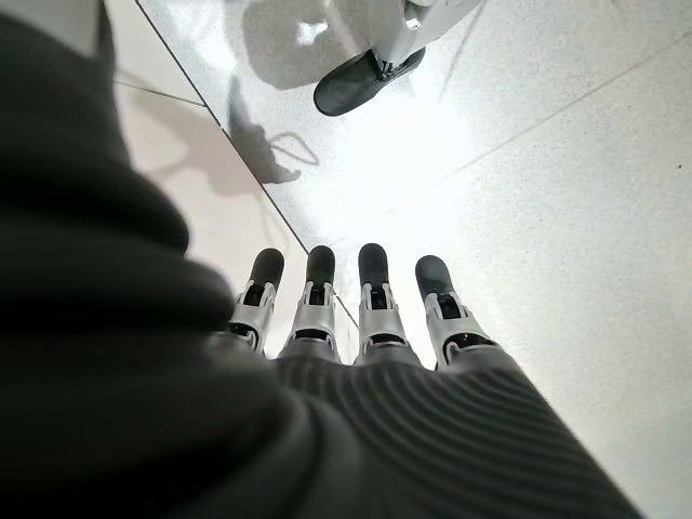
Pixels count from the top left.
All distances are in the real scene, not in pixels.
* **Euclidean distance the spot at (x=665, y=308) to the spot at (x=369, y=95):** 69 cm.
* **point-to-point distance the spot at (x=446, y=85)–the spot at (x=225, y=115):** 36 cm.
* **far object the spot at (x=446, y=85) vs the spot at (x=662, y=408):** The spot at (x=662, y=408).
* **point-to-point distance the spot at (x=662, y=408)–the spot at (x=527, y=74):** 75 cm.
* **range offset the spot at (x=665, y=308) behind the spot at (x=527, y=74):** 10 cm.
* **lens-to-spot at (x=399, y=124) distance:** 53 cm.
